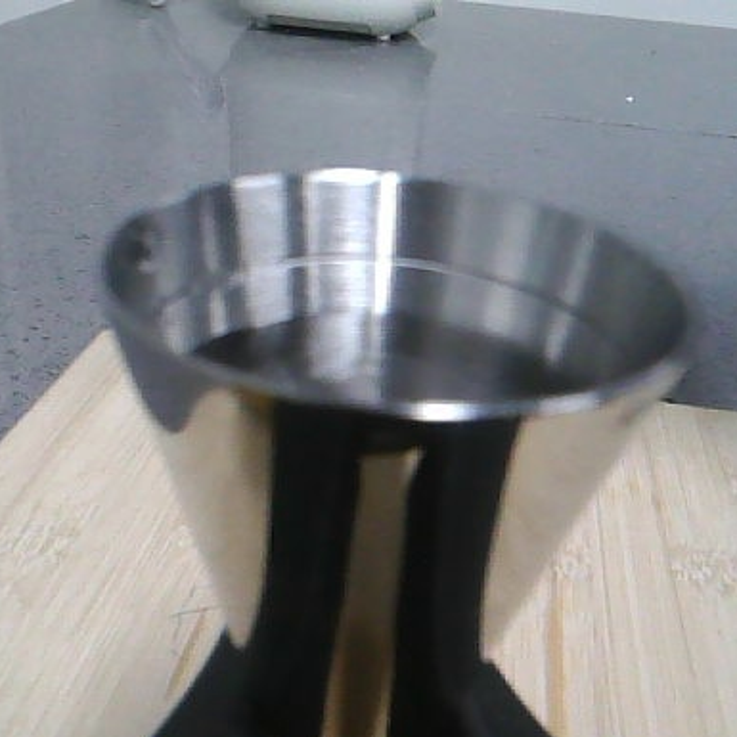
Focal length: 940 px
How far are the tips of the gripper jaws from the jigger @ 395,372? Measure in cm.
I'd put it at 4.4 cm.
